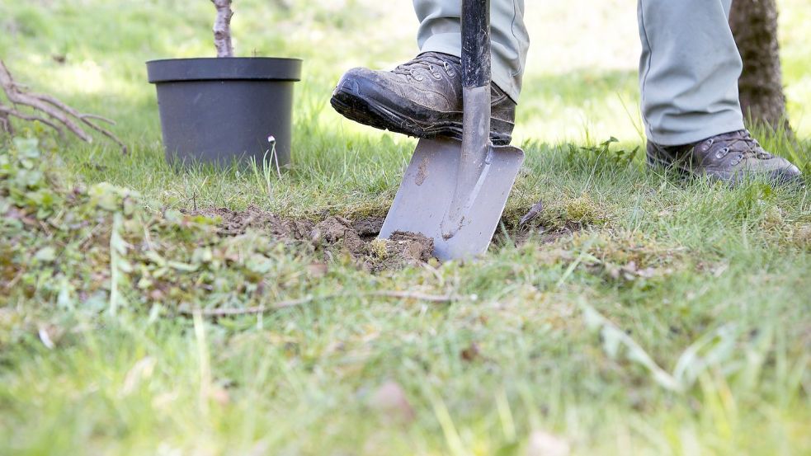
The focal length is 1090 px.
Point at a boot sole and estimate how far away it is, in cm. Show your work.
Location: (401, 120)
Edge pixels: (330, 101), (508, 143)
Apparent size = sqrt((508 - 330)^2 + (143 - 101)^2) = 183 px
Actual size: about 27.7 cm
Distance = focal length * actual size / apparent size = 1090 * 27.7 / 183 = 165.0 cm
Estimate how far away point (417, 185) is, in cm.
172.6
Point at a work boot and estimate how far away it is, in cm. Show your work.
Location: (417, 100)
Edge pixels: (335, 90), (515, 110)
Apparent size = sqrt((515 - 335)^2 + (110 - 90)^2) = 181 px
Actual size: about 27.6 cm
Distance = focal length * actual size / apparent size = 1090 * 27.6 / 181 = 166.2 cm
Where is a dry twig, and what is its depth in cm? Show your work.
Location: (316, 298)
Edge pixels: (182, 313), (452, 296)
Apparent size = sqrt((452 - 182)^2 + (313 - 296)^2) = 271 px
Actual size: about 32.8 cm
Distance = focal length * actual size / apparent size = 1090 * 32.8 / 271 = 131.9 cm
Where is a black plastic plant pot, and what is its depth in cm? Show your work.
Location: (226, 108)
Edge pixels: (158, 105), (292, 111)
Apparent size = sqrt((292 - 158)^2 + (111 - 105)^2) = 134 px
Actual size: about 24.9 cm
Distance = focal length * actual size / apparent size = 1090 * 24.9 / 134 = 202.5 cm
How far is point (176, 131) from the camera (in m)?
2.052
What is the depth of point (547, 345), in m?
1.213
